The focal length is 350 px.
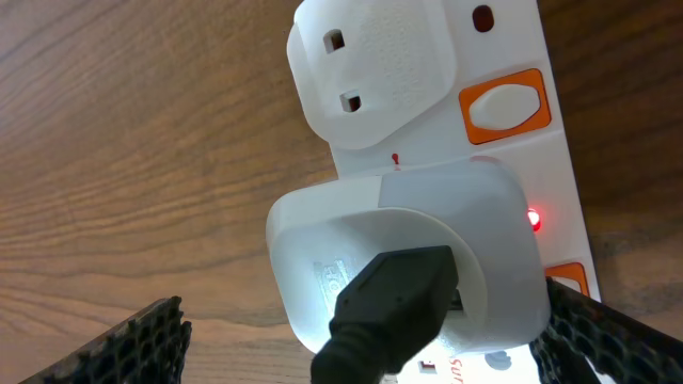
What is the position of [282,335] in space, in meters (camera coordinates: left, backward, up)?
(0.028, -0.176, -0.074)

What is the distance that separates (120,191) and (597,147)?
23.4 centimetres

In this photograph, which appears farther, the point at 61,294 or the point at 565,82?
the point at 61,294

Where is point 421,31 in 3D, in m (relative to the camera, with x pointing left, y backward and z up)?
(-0.021, -0.088, 0.041)

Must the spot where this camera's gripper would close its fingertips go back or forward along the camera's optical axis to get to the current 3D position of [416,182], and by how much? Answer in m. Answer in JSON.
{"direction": "back", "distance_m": 0.019}

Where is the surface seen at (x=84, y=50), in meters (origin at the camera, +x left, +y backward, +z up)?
(0.142, -0.193, 0.078)

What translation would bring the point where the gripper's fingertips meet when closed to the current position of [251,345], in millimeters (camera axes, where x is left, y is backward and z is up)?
(47, -93, -50)

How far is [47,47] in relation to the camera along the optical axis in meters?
0.21

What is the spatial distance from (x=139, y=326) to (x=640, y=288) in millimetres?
141

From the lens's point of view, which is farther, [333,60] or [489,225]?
[333,60]

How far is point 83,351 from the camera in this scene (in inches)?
2.63

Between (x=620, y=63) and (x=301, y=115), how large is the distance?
0.10 metres

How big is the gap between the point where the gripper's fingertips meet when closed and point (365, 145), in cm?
5.0

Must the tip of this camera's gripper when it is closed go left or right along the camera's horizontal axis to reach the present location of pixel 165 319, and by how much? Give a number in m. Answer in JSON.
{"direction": "left", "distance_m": 0.045}

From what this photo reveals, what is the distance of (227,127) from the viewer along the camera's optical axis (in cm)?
16.1

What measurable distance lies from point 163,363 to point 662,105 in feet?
0.49

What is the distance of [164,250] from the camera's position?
0.20 m

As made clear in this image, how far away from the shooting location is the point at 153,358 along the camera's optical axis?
0.08 metres

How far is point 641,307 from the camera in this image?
0.347 ft

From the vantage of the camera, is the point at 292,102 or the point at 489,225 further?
the point at 292,102

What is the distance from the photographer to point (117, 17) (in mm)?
176

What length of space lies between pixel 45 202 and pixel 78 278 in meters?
0.06

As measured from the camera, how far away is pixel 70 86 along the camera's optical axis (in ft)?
0.67

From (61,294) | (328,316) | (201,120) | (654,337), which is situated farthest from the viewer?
(61,294)

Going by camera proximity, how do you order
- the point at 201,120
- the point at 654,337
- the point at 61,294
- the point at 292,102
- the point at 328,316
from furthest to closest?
the point at 61,294
the point at 201,120
the point at 292,102
the point at 328,316
the point at 654,337

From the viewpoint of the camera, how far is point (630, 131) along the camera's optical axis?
9.8cm
